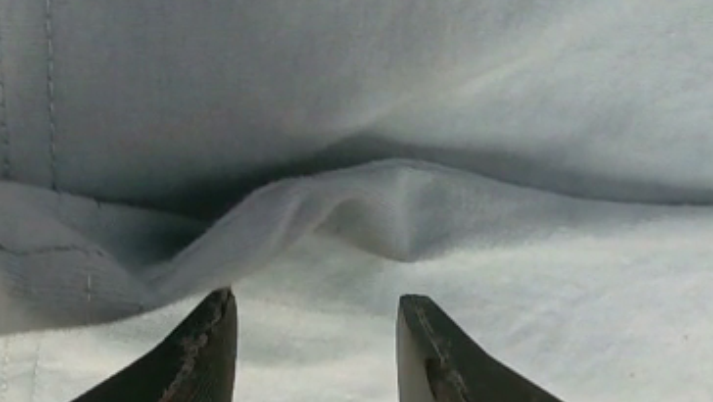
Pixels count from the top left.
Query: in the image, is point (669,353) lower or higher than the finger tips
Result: lower
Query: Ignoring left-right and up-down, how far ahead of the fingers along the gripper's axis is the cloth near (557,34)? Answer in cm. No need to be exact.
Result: 3
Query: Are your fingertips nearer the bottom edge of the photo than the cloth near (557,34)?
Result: yes
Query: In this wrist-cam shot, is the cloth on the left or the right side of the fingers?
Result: right
